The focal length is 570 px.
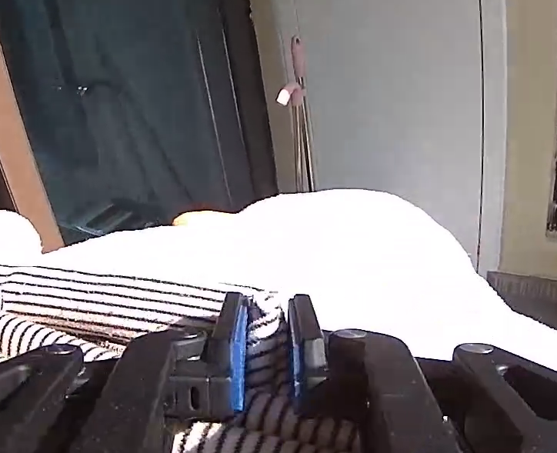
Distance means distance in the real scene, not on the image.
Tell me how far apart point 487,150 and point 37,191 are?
116.8 centimetres

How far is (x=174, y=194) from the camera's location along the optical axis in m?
1.790

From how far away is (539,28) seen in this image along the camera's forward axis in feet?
4.252

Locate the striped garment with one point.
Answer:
[75,302]

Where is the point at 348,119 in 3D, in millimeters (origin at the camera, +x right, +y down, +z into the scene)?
(207, -315, 1671)

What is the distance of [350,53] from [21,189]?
3.190ft

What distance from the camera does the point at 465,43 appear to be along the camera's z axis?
1.389 metres

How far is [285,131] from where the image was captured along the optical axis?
177.4 centimetres

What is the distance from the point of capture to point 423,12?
139.1 cm

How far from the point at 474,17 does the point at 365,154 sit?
0.542 meters

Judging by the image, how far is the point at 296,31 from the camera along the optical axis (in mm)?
1588

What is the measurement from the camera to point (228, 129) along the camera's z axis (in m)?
1.678

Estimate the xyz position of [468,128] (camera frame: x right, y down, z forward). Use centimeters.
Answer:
(53.0, -26.5, 151.8)

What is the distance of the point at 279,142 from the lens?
1806mm

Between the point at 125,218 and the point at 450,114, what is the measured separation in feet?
3.210
